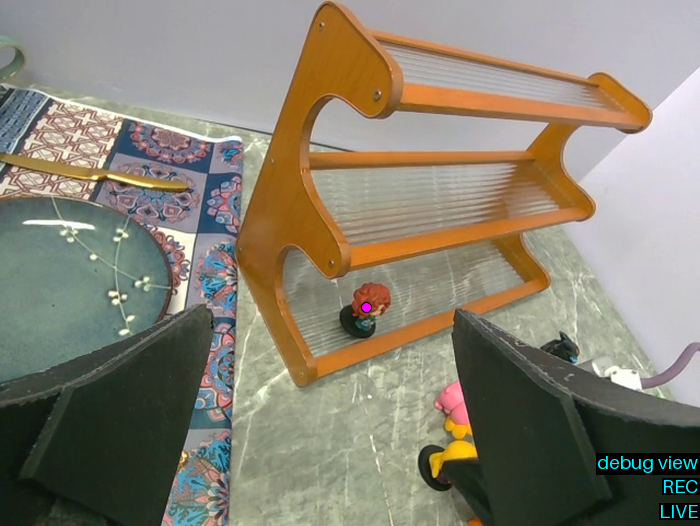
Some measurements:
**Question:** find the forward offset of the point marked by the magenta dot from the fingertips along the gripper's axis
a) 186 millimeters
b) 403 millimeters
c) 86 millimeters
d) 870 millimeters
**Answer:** a)

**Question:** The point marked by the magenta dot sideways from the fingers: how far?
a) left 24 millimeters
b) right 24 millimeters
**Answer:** b)

